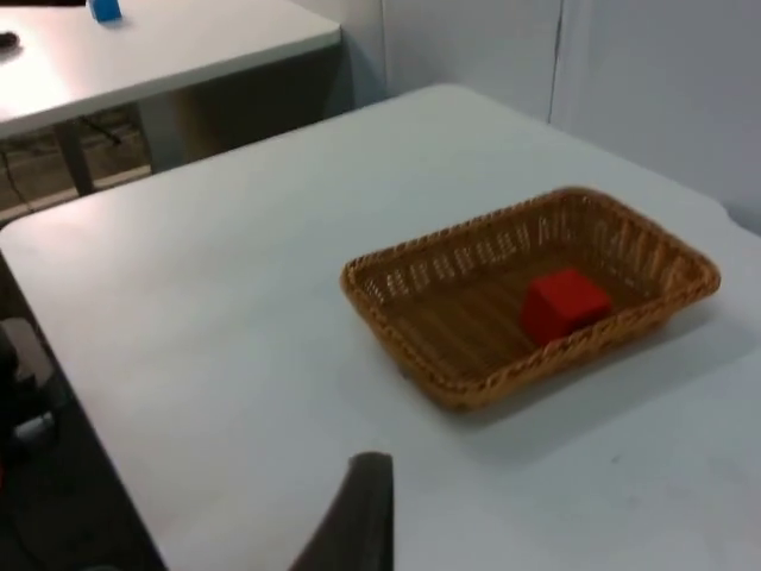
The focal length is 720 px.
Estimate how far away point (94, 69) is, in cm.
119.6
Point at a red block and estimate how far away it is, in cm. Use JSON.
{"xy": [564, 302], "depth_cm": 59.0}
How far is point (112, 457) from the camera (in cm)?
56.5
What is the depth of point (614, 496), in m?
0.521
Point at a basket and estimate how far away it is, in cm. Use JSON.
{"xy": [440, 296], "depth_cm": 68.1}
